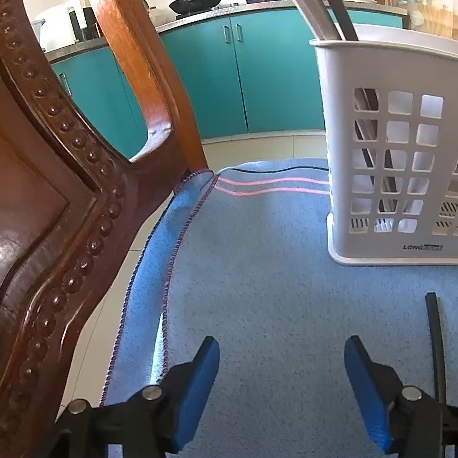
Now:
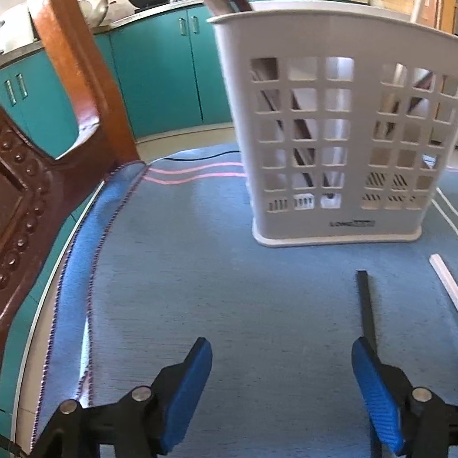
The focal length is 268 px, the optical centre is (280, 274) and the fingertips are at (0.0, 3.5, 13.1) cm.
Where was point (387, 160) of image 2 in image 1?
out of view
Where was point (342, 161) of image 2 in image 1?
[422, 190]
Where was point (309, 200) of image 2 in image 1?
[387, 224]
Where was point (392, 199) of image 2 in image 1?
out of view
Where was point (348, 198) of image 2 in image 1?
[423, 224]
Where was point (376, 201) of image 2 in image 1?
[446, 228]
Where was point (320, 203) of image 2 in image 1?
[398, 227]
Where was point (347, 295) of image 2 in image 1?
[417, 316]
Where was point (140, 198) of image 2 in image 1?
[212, 208]
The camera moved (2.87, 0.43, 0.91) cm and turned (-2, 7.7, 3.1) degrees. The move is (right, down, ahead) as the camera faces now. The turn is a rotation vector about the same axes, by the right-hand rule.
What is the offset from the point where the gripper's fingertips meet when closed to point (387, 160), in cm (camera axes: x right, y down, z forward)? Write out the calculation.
Same point in image 1: out of view, so can't triangulate
Depth ≈ 13.5 cm
Right of the camera ≈ 6.1 cm
Down from the camera ≈ -6.5 cm
Offset = (right, down, depth) − fingertips = (6.1, -6.5, 13.5) − (0.0, 3.5, 13.1) = (6.1, -10.0, 0.4) cm
If I closed now, would that point be between the fingertips? no
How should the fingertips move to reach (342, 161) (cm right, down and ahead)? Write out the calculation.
Same point in image 1: (422, 190)
Lens distortion: too large to triangulate
Depth ≈ 13.7 cm
Right of the camera ≈ 3.4 cm
Down from the camera ≈ -6.3 cm
Offset = (right, down, depth) − fingertips = (3.4, -6.3, 13.7) − (0.0, 3.5, 13.1) = (3.4, -9.8, 0.6) cm
If I closed now, would that point be between the fingertips? no
